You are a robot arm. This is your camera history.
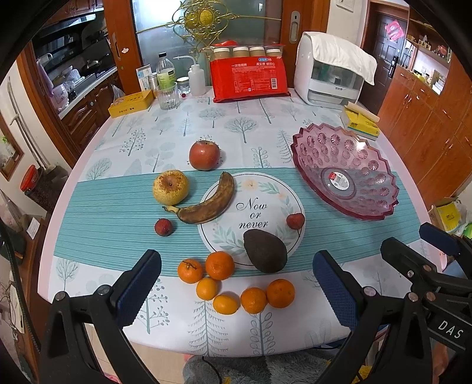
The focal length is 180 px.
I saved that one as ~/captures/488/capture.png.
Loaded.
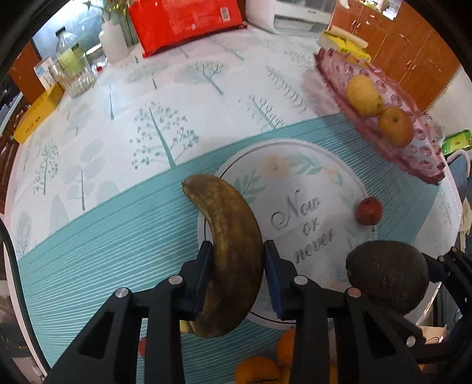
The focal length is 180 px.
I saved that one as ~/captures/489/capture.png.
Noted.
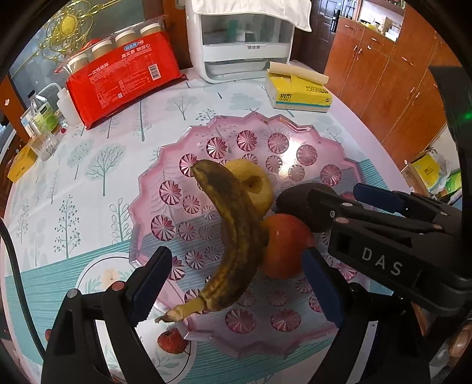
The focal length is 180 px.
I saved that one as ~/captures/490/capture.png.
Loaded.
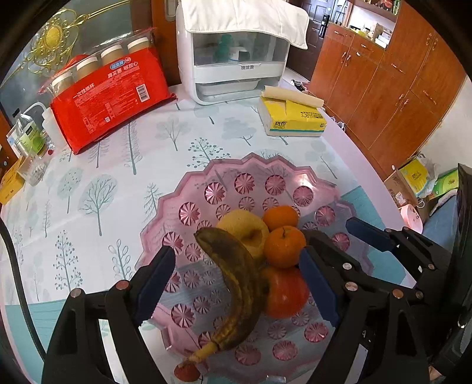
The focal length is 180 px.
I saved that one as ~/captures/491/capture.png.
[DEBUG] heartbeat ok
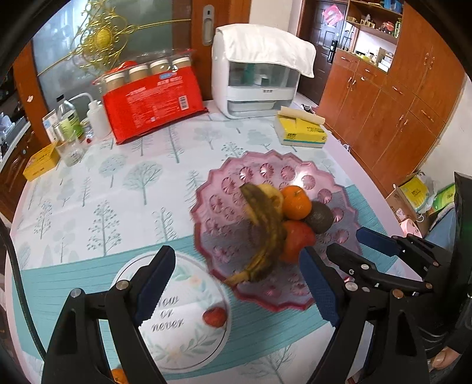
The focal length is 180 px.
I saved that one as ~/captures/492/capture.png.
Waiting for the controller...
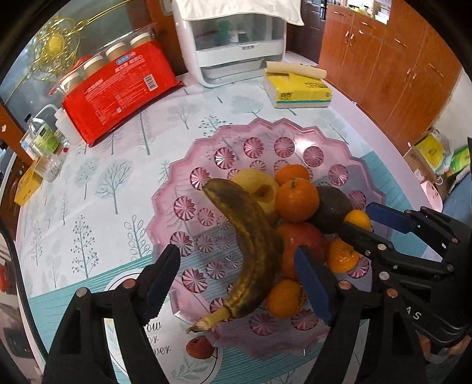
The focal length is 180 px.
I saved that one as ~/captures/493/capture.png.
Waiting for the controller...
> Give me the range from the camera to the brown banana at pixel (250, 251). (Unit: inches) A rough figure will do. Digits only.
6
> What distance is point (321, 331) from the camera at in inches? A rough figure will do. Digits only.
5
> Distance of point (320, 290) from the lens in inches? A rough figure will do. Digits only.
3
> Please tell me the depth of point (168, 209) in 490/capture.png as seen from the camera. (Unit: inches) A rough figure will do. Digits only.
8
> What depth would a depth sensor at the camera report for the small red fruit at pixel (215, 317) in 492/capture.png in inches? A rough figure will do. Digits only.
8
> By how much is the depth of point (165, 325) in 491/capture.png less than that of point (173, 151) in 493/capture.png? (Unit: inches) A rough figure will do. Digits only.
7
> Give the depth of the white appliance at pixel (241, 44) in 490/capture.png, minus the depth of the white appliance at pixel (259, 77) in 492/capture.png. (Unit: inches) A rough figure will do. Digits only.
-5
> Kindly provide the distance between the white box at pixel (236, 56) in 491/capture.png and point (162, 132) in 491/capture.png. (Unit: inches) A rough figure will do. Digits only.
9
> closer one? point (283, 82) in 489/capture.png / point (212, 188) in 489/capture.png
point (212, 188) in 489/capture.png
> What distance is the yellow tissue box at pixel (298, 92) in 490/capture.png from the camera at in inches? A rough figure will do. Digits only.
12
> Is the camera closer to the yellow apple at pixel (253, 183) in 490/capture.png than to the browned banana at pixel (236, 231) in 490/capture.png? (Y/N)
N
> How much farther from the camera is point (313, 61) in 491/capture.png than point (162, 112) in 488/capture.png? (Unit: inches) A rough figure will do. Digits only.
51
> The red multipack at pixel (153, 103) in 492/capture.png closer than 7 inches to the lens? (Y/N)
N
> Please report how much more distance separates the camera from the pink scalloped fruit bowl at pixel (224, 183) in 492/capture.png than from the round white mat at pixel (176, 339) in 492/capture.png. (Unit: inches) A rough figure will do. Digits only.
4
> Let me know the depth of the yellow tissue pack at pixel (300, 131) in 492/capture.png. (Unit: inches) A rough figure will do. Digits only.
17
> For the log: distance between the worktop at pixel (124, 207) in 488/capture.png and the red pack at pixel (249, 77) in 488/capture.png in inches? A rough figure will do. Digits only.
22
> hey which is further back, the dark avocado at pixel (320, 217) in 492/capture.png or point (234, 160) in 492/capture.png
point (234, 160) in 492/capture.png
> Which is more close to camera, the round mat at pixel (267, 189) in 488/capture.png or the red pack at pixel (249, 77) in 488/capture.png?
round mat
